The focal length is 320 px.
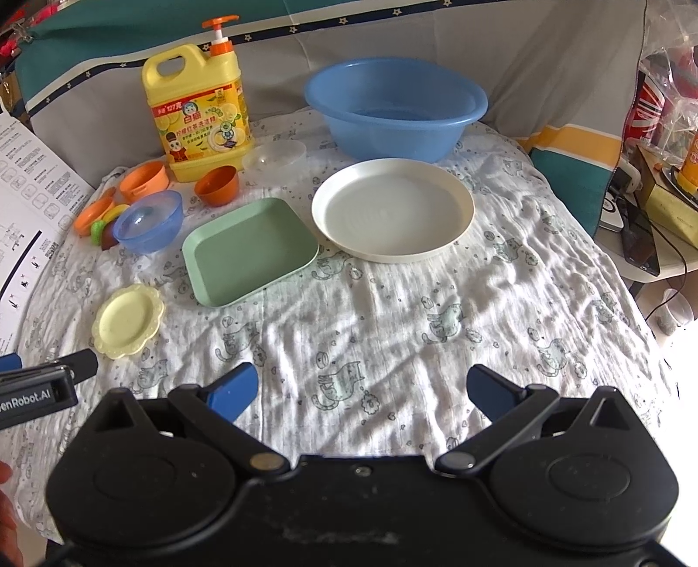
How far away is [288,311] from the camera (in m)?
0.298

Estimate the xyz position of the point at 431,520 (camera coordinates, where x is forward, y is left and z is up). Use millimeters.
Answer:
(42, -11, -38)

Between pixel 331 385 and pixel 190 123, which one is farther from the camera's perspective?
pixel 190 123

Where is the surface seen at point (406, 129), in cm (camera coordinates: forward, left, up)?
(35.1, -5.3, 18.9)

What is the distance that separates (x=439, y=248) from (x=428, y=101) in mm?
361

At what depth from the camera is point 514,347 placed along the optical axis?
0.843 feet

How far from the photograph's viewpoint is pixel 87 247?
1.270 ft

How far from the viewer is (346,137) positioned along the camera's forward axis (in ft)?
1.363

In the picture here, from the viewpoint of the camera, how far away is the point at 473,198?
39.0 cm

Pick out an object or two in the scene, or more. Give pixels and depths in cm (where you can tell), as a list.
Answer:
- round white plate [393, 210]: 38.1 cm
- small scalloped yellow plate [128, 321]: 29.2 cm
- clear bowl [274, 158]
- cluttered side table [646, 205]
- yellow detergent jug [198, 118]: 38.5 cm
- small brown-orange bowl [216, 186]

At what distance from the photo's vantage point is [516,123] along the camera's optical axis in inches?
20.94

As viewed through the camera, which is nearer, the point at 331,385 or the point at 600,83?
the point at 331,385

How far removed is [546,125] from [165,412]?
678mm

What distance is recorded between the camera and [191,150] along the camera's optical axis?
1.383ft

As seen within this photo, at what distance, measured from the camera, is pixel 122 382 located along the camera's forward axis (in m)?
0.245

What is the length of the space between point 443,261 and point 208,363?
9.82 inches

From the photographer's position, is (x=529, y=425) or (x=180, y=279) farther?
(x=180, y=279)

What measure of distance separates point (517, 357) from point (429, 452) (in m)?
0.111
